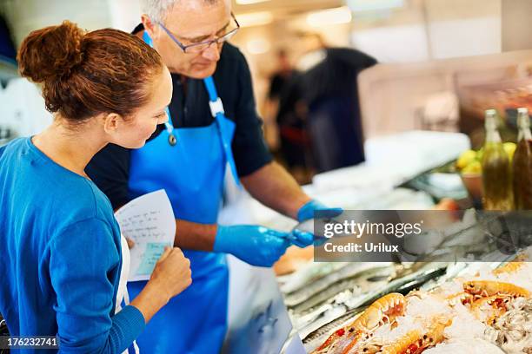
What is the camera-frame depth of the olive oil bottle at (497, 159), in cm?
158.2
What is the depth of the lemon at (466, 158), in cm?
173.7
